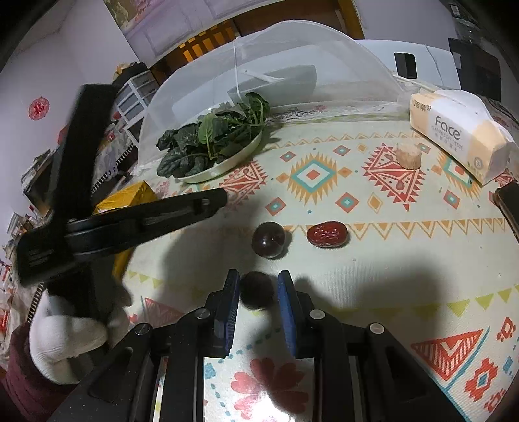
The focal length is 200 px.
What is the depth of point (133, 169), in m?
0.568
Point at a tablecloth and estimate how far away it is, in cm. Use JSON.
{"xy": [389, 292], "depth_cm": 10.8}
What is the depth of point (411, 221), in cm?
13.0
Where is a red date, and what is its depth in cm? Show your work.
Location: (327, 234)
Opposite edges: (327, 221), (328, 248)
Size in pixels = √((328 - 327)² + (248 - 221)²) = 27 px
Physical size ≈ 2.0 cm
Distance = focal length × physical size / size in pixels = 200 × 2.0 / 27 = 14.8 cm
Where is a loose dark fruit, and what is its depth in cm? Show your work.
Location: (269, 240)
Opposite edges: (263, 257), (274, 222)
Size in pixels = √((274 - 263)² + (257 - 222)²) = 37 px
Physical size ≈ 2.9 cm
Distance = focal length × physical size / size in pixels = 200 × 2.9 / 37 = 15.7 cm
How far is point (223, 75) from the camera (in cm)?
38.7
